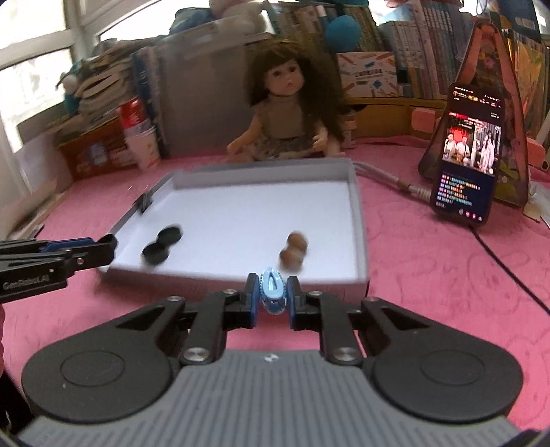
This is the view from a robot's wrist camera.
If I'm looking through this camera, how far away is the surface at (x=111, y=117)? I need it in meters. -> Approximately 0.527 m
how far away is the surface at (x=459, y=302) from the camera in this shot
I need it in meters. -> Approximately 0.173 m
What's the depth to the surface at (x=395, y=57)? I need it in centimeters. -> Approximately 39.9 cm
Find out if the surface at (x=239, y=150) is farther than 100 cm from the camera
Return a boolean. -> False
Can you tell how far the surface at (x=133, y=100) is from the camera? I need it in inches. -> Approximately 18.3 in
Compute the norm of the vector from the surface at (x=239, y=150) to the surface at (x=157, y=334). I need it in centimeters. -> Approximately 42.4 cm
